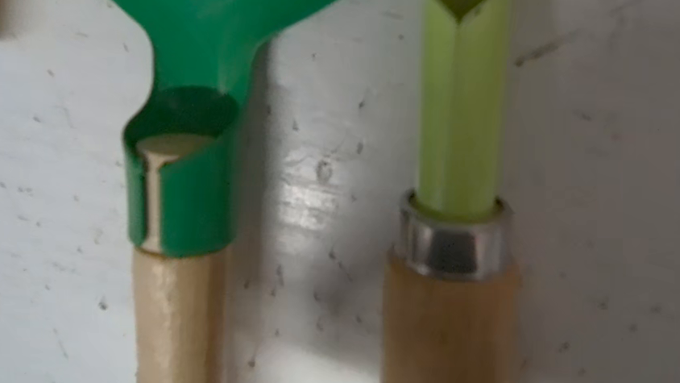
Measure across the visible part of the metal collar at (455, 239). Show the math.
True size ≈ 1.8 cm
Opposite edges: (398, 232), (509, 246)
Apparent size = sqrt((509 - 398)^2 + (246 - 232)^2) = 112 px
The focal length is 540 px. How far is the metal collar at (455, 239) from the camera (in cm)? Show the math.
Depth = focal length * true size / apparent size = 540 * 1.8 / 112 = 8.7 cm
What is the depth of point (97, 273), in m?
0.122
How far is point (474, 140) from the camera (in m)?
0.084
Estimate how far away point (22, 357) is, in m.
0.133
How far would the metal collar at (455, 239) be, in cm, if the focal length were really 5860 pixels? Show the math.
Depth = focal length * true size / apparent size = 5860 * 1.8 / 112 = 94.2 cm
